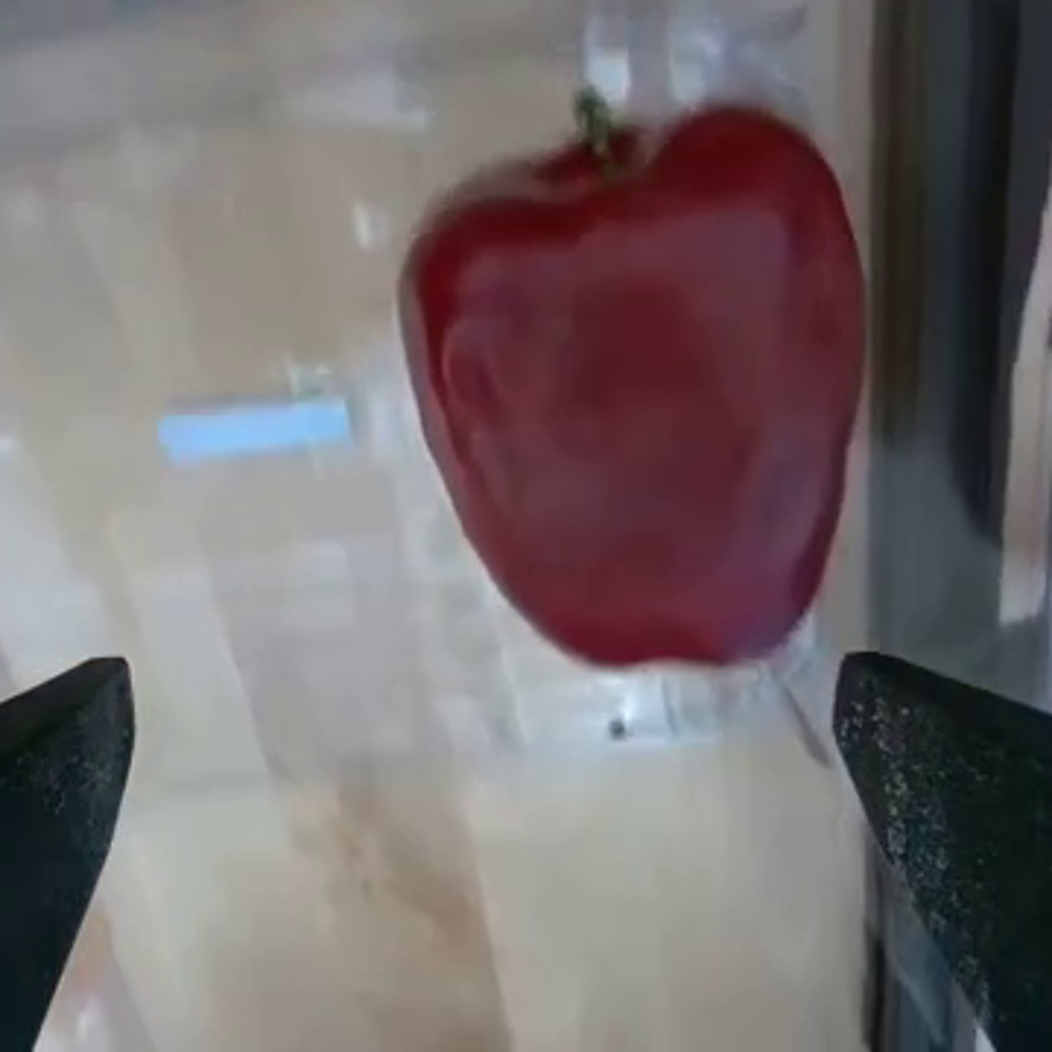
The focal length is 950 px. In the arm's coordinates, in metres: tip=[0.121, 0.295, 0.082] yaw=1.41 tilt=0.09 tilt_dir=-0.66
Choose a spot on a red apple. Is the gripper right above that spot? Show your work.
Red apple: at (641, 384)
Going straight down, the gripper lands at: (478, 555)
Gap right in the image ≈ 0.020 m
Gap up in the image ≈ 0.029 m
Image right, in the arm's axes = (cos(yaw), sin(yaw)) = (cos(1.41), sin(1.41)) = (0.160, 0.987)
Image up, in the arm's axes = (-sin(yaw), cos(yaw)) = (-0.987, 0.160)
Move = gap right * image right + gap up * image up = 0.020 * (0.160, 0.987) + 0.029 * (-0.987, 0.160) = (-0.025, 0.024) m
Goal = tip + move = (0.121, 0.295) + (-0.025, 0.024) = (0.096, 0.319) m
Distance to move = sqrt((-0.025)^2 + 0.024^2) = 0.035 m
Lined up (within 0.02 m)? 0.035 >= 0.02, so no
